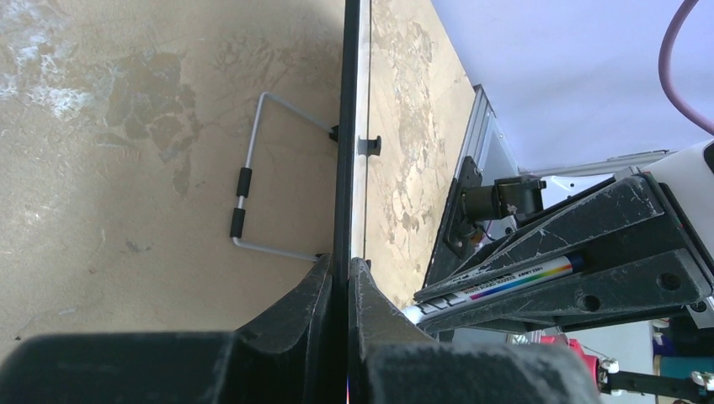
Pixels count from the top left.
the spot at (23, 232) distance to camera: 21 cm.
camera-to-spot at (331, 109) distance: 43 cm.
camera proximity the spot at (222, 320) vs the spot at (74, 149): The spot at (74, 149).
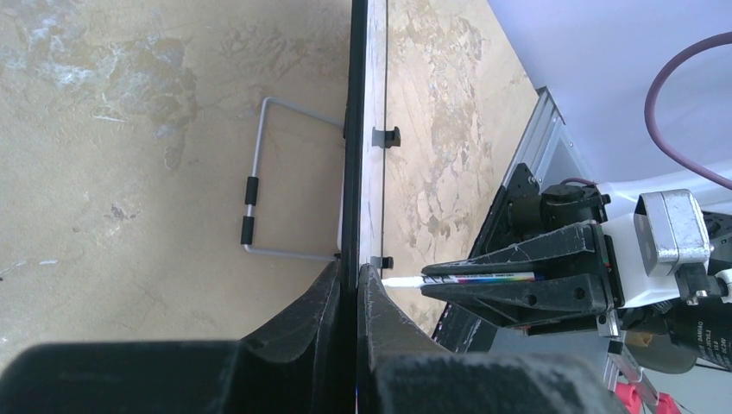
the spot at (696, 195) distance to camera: 46 cm.
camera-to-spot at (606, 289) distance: 23 cm.
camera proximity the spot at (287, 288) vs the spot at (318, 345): The spot at (318, 345).
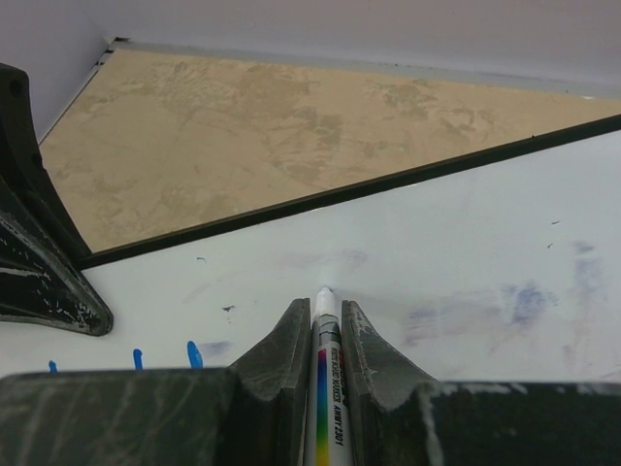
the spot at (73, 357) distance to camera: 19 cm.
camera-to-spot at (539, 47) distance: 45 cm.
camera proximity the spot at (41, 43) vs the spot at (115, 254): The spot at (115, 254).
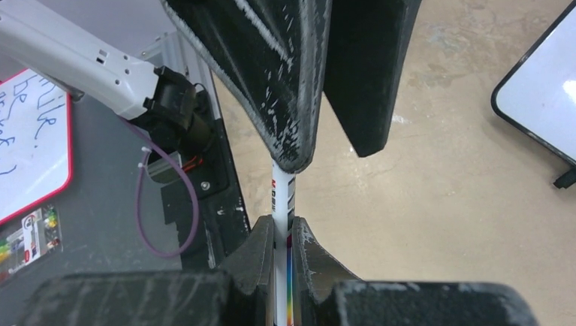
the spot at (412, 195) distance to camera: 41 cm.
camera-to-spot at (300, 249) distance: 10 cm.
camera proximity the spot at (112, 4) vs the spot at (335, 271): The spot at (335, 271).
